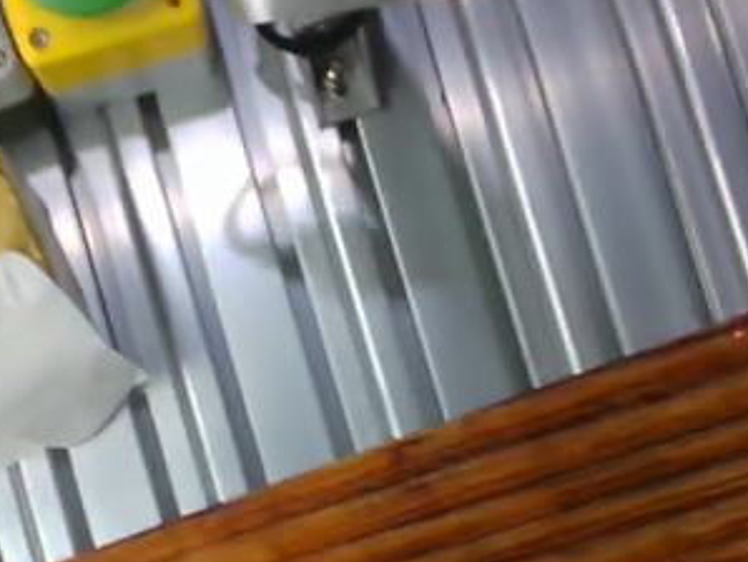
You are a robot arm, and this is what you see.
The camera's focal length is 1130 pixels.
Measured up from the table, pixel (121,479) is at 0.0 centimetres.
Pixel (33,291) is 5.8 centimetres above the table.
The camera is 48.2 centimetres above the table.
